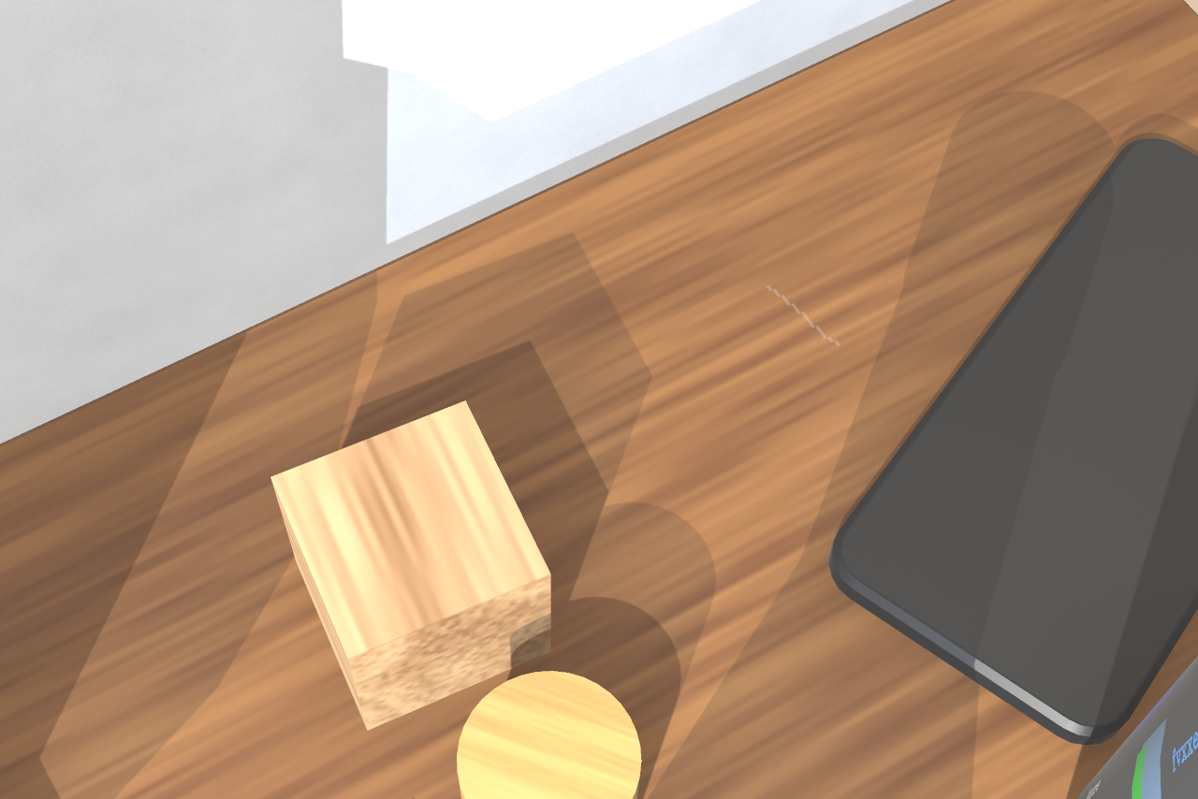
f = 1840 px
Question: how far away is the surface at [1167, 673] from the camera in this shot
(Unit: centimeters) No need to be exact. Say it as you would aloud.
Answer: thirty-eight centimetres

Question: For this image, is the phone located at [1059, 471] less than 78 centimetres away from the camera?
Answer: yep

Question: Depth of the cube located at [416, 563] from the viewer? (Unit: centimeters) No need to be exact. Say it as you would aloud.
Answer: thirty-four centimetres

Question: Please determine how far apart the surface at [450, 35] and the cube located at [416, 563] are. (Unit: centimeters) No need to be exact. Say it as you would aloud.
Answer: seventeen centimetres

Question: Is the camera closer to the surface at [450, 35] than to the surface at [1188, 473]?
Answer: nope

